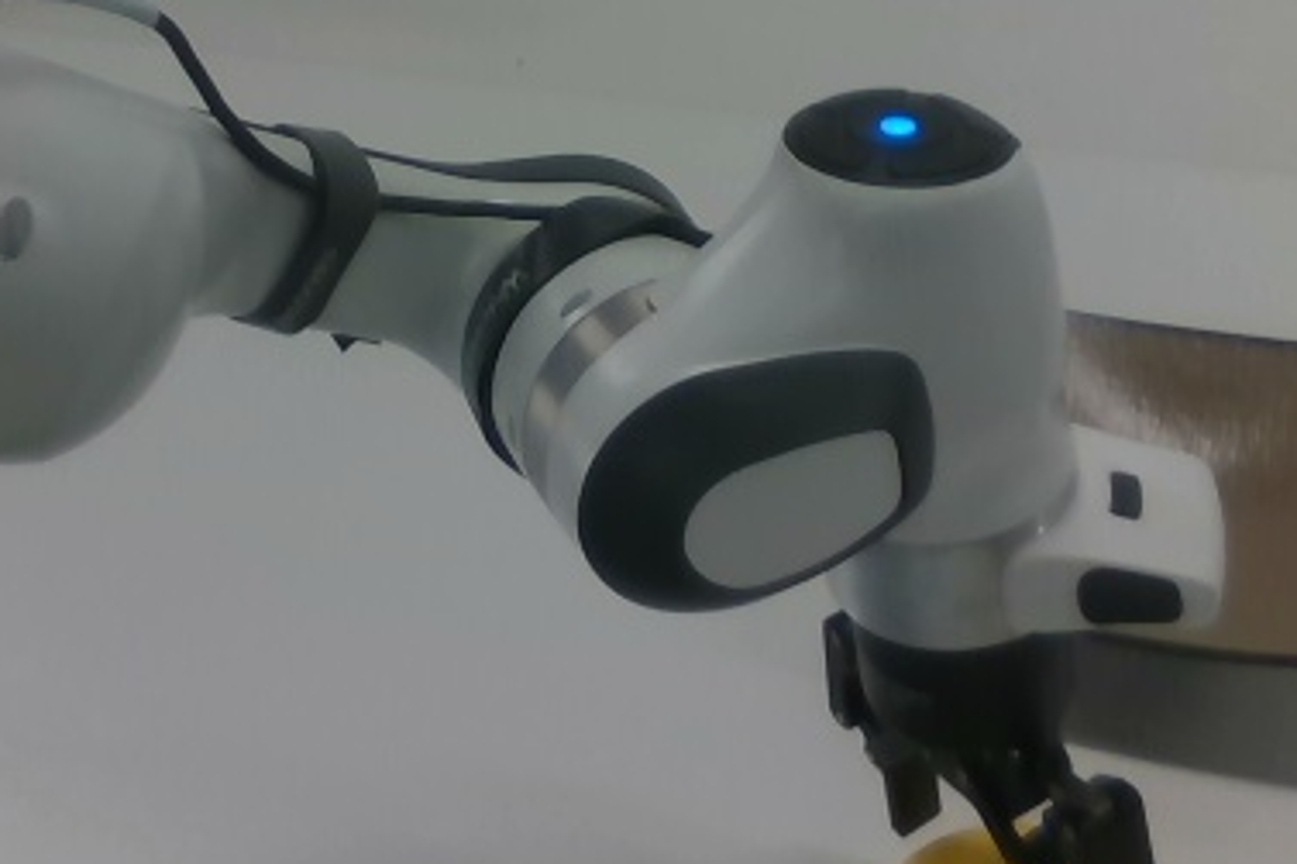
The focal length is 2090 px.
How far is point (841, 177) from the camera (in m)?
0.611
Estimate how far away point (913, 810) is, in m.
0.836
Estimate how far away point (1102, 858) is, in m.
0.706
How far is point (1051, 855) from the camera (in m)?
0.740
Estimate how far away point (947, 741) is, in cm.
71.7
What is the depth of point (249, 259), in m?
0.644
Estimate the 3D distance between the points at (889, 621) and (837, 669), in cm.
13.3
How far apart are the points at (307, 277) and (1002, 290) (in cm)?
21.3
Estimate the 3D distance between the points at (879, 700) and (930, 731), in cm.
2.2
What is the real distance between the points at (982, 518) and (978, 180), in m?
0.118
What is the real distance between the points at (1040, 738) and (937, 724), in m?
0.037
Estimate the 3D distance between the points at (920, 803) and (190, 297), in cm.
44.4
